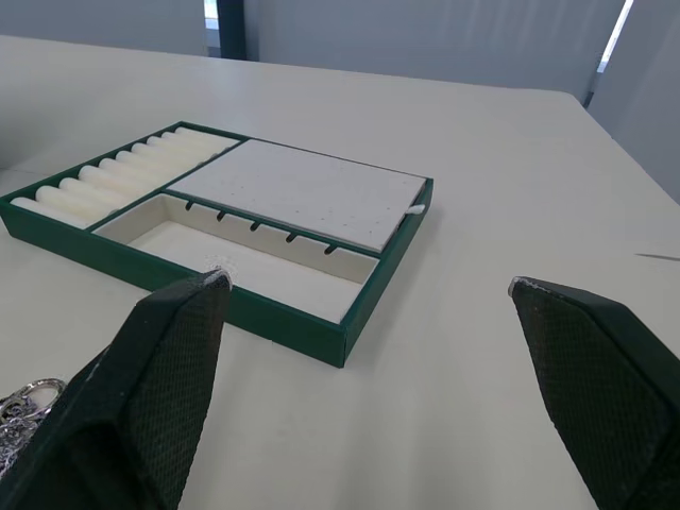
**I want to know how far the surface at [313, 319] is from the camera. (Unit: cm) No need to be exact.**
17

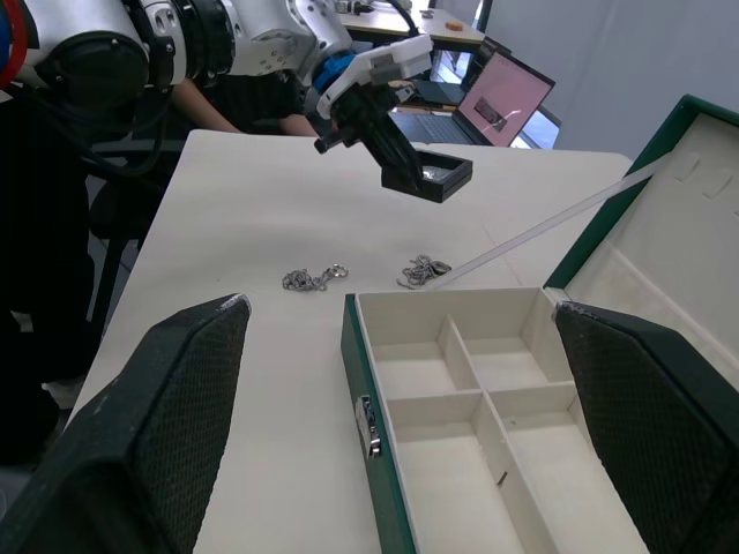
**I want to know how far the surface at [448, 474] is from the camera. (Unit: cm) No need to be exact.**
29

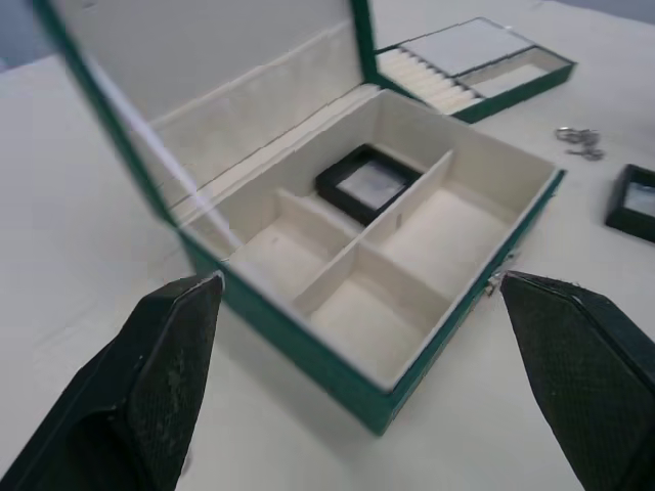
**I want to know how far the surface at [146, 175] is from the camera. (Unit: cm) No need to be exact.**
22

